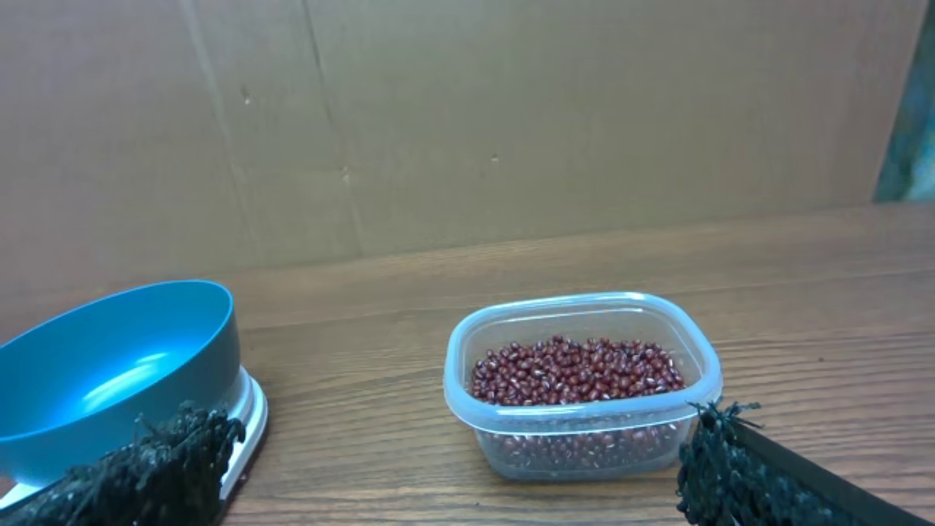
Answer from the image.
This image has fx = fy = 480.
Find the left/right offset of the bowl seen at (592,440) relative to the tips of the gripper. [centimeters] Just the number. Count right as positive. 7
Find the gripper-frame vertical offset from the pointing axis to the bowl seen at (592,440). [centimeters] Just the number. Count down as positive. 12
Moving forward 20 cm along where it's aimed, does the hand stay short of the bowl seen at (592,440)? nope
